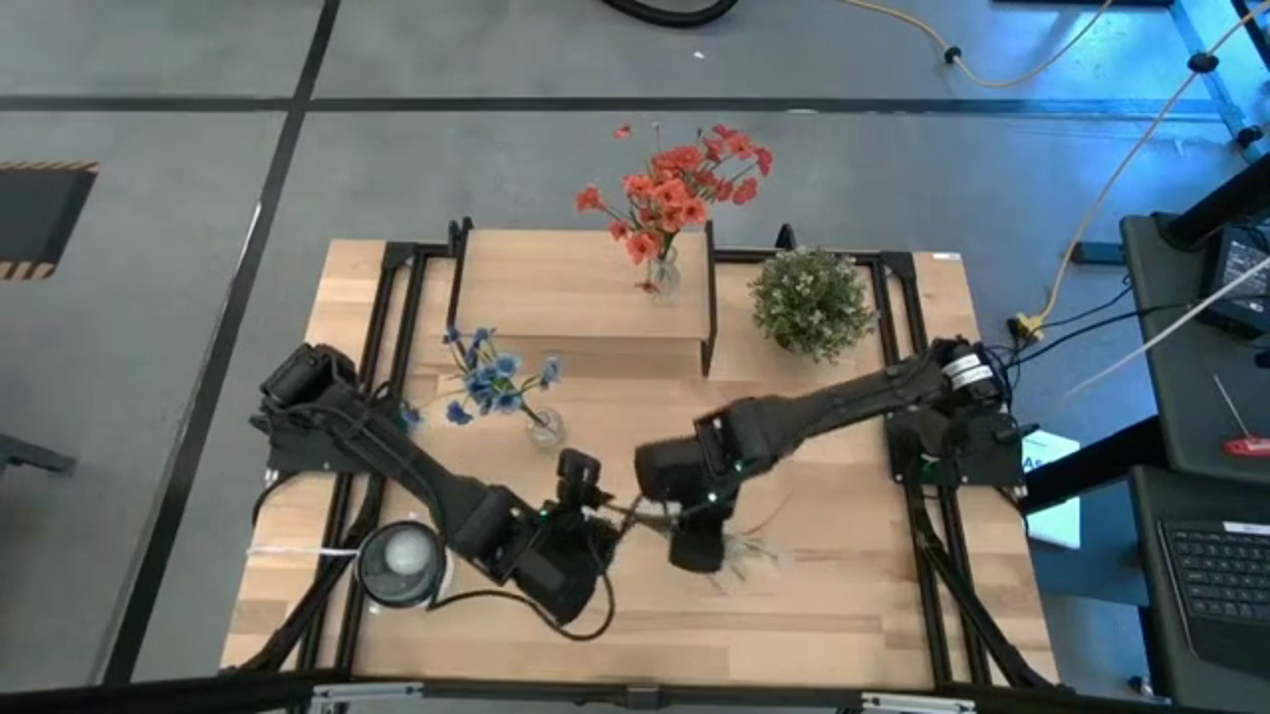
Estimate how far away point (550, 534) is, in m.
0.722
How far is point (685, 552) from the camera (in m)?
0.737
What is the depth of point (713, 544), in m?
0.749
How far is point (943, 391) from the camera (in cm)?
63.9
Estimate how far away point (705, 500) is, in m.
0.765
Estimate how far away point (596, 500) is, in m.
0.781
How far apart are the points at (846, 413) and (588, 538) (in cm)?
31.7
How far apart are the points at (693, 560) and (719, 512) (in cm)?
7.2
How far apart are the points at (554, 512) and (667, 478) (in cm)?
15.2
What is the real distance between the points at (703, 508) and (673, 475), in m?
0.109
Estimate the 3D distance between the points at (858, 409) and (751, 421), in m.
0.110
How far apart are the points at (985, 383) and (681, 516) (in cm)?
38.5
